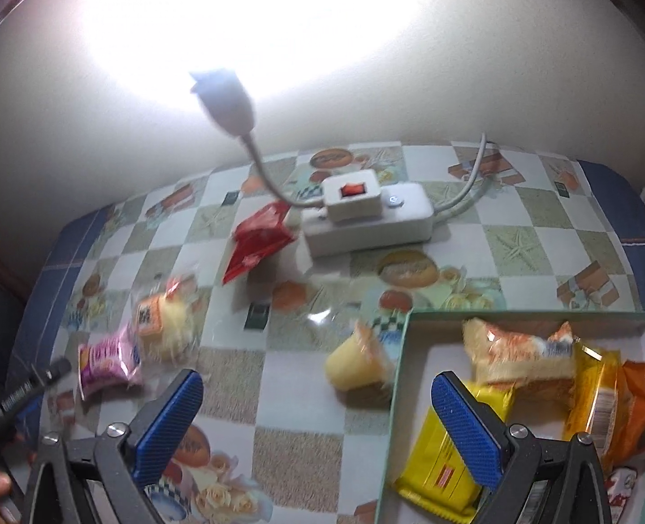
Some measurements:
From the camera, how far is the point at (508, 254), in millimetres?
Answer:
~218 mm.
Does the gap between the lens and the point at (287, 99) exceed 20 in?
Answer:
No.
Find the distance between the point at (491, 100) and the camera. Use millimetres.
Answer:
~261 mm.
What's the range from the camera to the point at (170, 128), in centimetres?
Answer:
~32.9 cm.
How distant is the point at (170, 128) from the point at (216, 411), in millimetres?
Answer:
~378 mm.
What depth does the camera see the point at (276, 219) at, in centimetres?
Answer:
~22.6 cm.
